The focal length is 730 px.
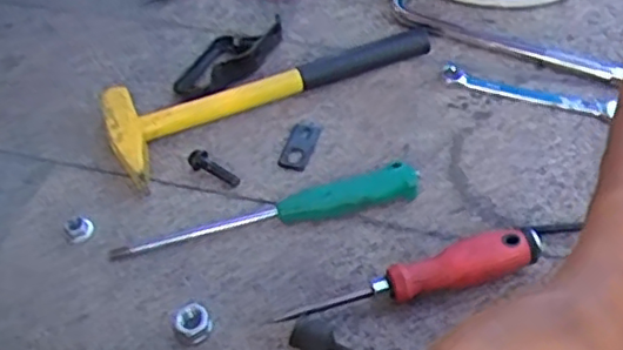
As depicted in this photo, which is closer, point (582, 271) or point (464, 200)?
point (582, 271)

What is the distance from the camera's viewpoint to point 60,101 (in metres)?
0.678

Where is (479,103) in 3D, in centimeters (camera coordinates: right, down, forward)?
(15.2, -6.5, 66.1)

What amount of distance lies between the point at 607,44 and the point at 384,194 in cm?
28.8

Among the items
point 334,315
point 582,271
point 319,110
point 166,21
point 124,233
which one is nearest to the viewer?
point 582,271

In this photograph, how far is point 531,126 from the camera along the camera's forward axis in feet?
2.093

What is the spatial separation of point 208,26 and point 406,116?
0.232m

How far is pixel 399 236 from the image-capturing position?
57.5cm

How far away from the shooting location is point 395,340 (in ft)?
1.697

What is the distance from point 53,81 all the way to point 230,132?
0.184 metres

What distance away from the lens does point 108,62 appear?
698 mm

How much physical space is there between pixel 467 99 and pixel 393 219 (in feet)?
0.493

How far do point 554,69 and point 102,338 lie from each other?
45.9cm

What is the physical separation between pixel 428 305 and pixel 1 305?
31.9cm

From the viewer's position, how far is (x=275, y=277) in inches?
21.91

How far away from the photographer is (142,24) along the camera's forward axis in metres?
0.736

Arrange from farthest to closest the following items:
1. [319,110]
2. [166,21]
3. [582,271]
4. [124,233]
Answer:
[166,21] > [319,110] > [124,233] > [582,271]

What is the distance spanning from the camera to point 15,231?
0.596 metres

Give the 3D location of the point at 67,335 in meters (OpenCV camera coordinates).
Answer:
(-0.177, 0.116, 0.534)

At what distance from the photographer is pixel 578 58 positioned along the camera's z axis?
68.5cm

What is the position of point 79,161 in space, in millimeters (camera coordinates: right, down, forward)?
(-202, -12, 637)

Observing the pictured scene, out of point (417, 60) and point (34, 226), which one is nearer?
point (34, 226)

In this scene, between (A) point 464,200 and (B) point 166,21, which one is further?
(B) point 166,21
